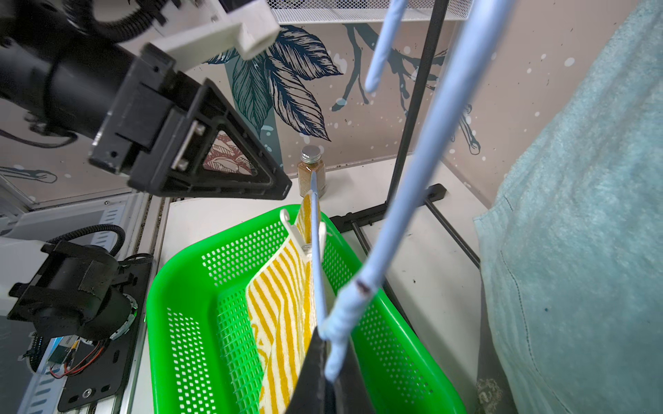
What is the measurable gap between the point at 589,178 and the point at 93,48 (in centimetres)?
34.6

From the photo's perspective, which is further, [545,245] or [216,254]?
[216,254]

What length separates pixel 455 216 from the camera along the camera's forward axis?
531 mm

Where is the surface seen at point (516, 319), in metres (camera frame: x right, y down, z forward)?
(0.194, 0.112, 0.241)

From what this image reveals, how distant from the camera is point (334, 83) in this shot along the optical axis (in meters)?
0.55

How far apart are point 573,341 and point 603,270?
54 millimetres

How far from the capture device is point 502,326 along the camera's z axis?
0.849ft

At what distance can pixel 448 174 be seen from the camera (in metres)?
0.63

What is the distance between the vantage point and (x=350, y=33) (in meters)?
0.49

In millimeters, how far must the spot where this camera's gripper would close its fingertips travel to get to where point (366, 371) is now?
304

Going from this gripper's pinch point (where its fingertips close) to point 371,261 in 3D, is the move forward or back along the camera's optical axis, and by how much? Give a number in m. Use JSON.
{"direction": "back", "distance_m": 0.042}

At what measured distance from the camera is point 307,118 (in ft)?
1.93

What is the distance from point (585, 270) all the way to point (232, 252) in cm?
41.1

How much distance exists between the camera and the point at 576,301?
7.28 inches

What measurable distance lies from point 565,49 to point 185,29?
0.58 m

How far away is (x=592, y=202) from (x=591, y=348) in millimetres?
99

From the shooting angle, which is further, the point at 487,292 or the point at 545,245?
the point at 487,292

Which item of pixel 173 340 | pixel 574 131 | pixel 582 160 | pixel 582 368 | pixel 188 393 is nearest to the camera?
pixel 582 368

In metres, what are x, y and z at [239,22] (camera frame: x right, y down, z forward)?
(-0.059, -0.110, 0.150)

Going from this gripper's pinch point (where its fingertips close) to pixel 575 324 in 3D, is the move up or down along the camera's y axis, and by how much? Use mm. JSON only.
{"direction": "down", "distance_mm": 35}

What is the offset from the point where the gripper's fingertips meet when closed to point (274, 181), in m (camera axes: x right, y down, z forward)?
(-0.040, -0.066, 0.070)

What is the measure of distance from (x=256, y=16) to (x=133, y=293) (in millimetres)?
449

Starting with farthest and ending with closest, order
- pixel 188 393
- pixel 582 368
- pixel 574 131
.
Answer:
pixel 188 393, pixel 574 131, pixel 582 368

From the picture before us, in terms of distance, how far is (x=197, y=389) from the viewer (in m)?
0.28

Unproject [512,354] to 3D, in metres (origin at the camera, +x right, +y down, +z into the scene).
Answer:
(0.187, 0.143, 0.237)

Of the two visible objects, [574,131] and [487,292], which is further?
[487,292]

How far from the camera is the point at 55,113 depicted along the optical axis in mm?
123
